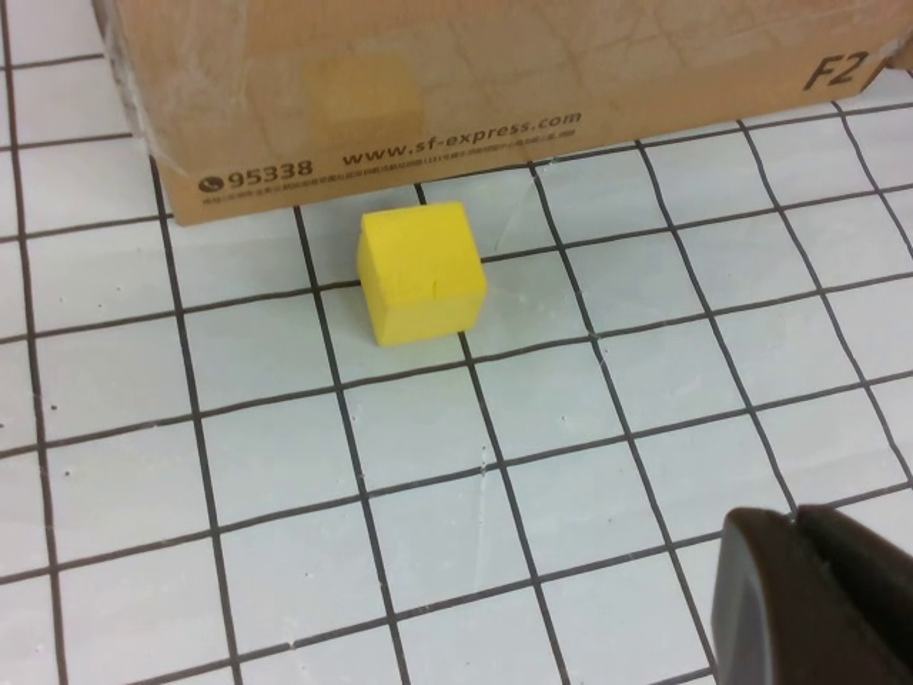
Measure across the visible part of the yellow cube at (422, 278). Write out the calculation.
Physical size ≈ 5.0 cm
Edge pixels: (408, 207), (434, 337)
Size in the image = √((434 − 408)² + (337 − 207)²) = 133 px
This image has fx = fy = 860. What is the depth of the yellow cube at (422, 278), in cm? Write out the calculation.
Depth = focal length × physical size ÷ size in the image = 860 × 5.0 ÷ 133 = 32.3 cm
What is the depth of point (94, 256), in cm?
32.8
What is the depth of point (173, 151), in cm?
28.8
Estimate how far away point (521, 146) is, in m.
0.357
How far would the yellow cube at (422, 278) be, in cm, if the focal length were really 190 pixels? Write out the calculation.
Depth = focal length × physical size ÷ size in the image = 190 × 5.0 ÷ 133 = 7.1 cm
